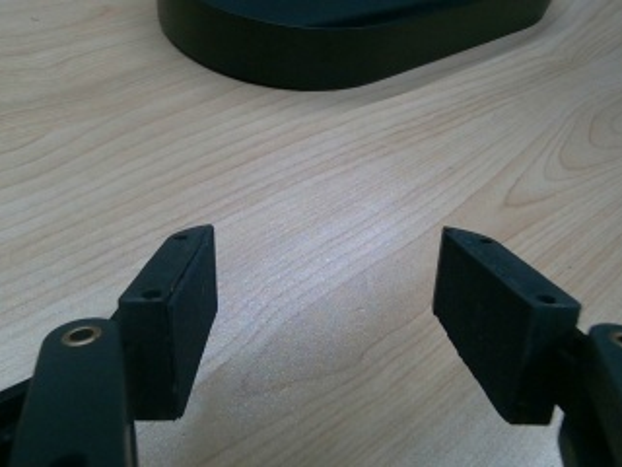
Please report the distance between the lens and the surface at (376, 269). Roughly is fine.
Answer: Roughly 15 cm
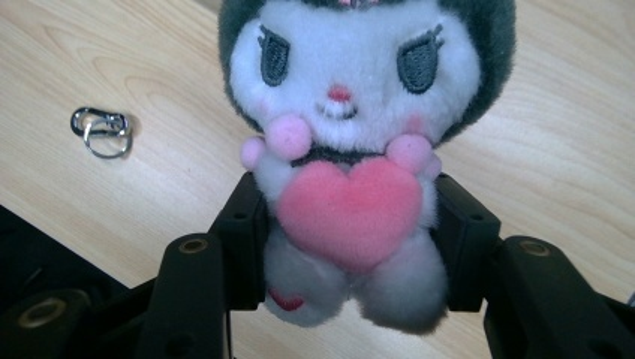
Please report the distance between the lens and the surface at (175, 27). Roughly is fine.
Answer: Roughly 24 cm
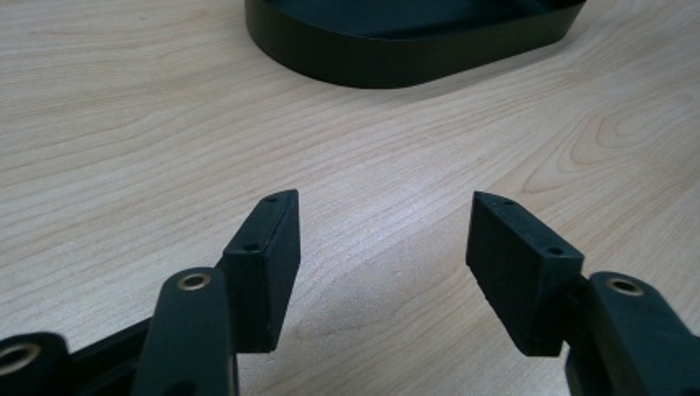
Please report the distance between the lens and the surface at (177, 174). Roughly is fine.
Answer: Roughly 15 cm
